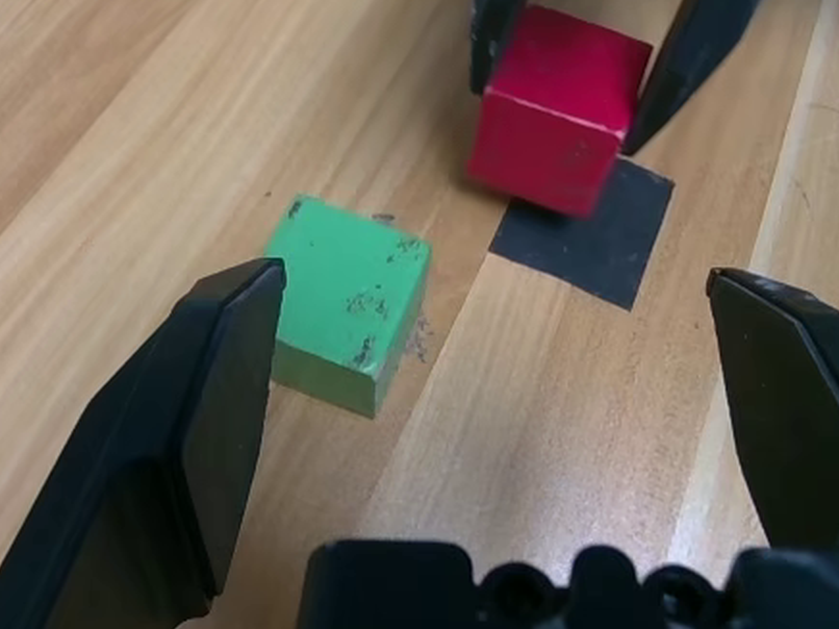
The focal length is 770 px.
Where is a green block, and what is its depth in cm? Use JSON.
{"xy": [345, 302], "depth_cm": 18.5}
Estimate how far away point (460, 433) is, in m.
0.211
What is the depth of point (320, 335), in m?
0.181
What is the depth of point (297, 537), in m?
0.196
